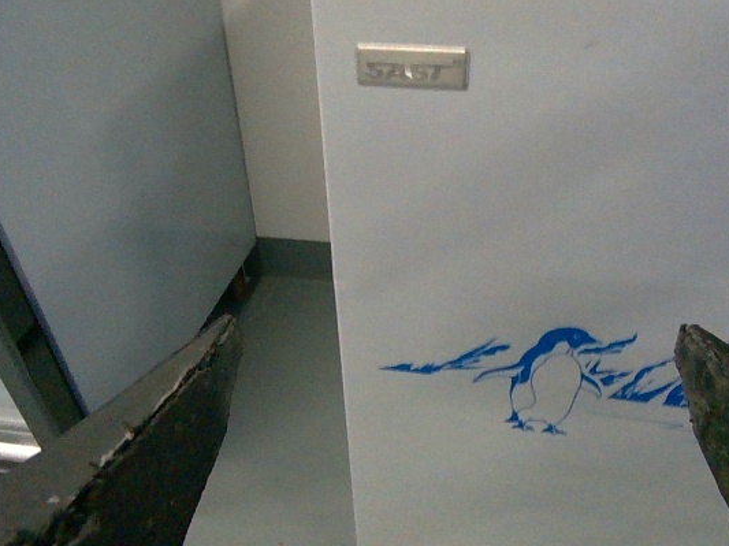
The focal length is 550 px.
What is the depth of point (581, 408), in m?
0.472
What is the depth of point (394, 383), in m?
0.496
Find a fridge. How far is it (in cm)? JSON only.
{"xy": [583, 88], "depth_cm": 33.0}
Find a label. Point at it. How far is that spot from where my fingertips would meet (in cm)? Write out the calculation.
Where the fingertips would meet: pixel (456, 340), depth ≈ 10.2 cm
Label: pixel (386, 66), depth ≈ 34.5 cm
Forward = object depth - fingertip depth = 34.5 - 10.2 = 24.3 cm
Right of the fingertips ≈ -2.3 cm
Down from the fingertips ≈ -12.2 cm
Distance = √(forward² + right² + down²) = √(24.3² + (-2.3)² + (-12.2)²) = 27.3 cm
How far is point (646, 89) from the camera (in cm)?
32.4
